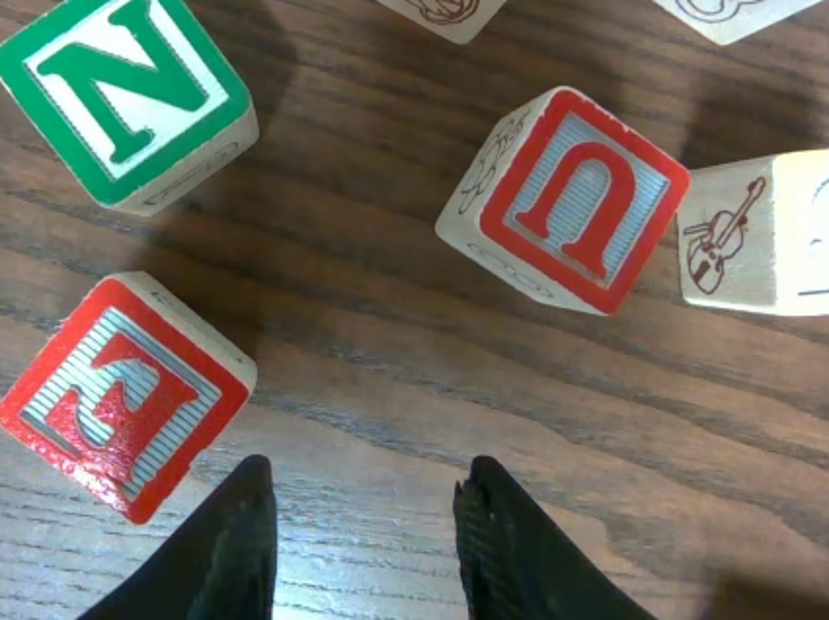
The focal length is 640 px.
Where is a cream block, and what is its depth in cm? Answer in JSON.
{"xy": [802, 219], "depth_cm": 11.3}
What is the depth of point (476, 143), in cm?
13.6
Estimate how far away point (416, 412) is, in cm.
13.6
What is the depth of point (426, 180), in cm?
13.5
